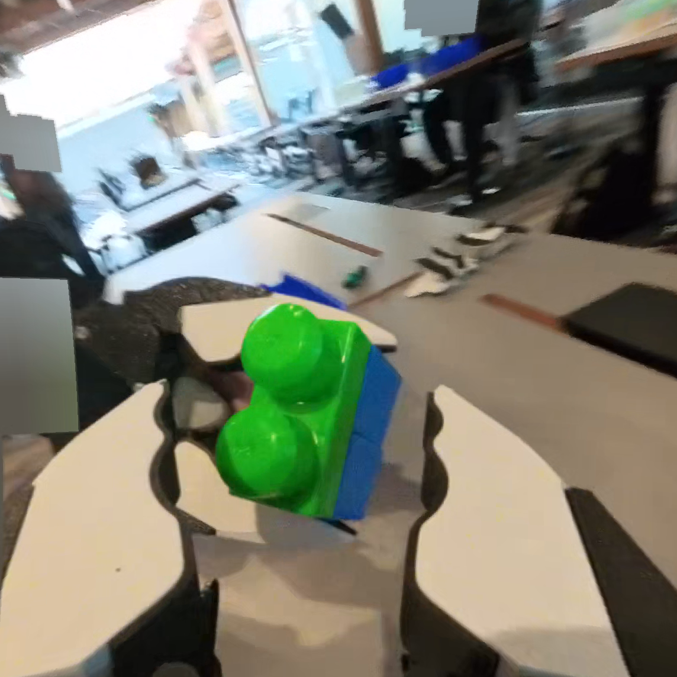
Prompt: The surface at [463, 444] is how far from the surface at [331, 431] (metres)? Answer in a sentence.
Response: The direct distance between the surface at [331, 431] and the surface at [463, 444] works out to 0.050m.

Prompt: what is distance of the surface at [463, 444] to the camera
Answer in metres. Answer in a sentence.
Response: The distance from the camera to the surface at [463, 444] is 0.100m.

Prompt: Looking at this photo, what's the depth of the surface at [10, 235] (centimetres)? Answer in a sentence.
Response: The surface at [10, 235] lies at roughly 136.0cm from the camera.

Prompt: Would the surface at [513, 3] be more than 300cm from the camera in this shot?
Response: Yes

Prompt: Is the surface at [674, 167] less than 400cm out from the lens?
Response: Yes

